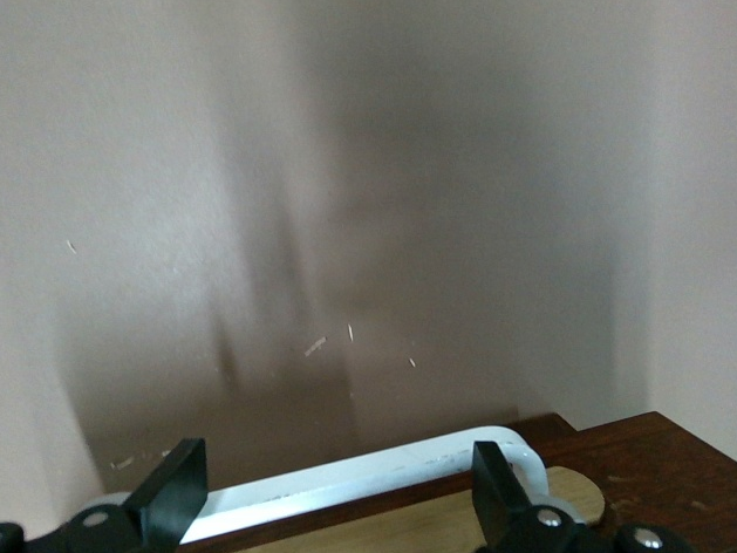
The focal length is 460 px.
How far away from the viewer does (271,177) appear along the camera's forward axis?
26.2 centimetres

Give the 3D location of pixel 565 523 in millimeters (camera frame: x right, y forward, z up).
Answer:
(44, 100, -55)

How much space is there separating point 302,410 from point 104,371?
12.2 cm

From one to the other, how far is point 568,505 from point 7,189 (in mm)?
306

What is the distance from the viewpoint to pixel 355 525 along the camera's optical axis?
7.67 inches

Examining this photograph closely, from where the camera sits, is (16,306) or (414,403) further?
(414,403)

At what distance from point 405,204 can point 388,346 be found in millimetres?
92

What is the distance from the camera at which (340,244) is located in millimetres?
277

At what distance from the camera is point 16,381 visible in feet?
0.863

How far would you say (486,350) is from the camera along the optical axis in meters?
0.310

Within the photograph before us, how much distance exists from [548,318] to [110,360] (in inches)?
11.15

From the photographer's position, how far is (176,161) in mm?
251

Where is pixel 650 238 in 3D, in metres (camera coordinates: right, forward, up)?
(0.195, 0.312, 0.026)

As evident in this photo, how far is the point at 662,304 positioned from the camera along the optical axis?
326 mm

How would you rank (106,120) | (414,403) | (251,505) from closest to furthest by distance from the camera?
1. (251,505)
2. (106,120)
3. (414,403)

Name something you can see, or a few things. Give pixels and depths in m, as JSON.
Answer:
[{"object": "handle", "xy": [377, 473], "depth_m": 0.155}]

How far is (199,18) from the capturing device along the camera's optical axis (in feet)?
0.780

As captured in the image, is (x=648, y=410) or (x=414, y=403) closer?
(x=414, y=403)
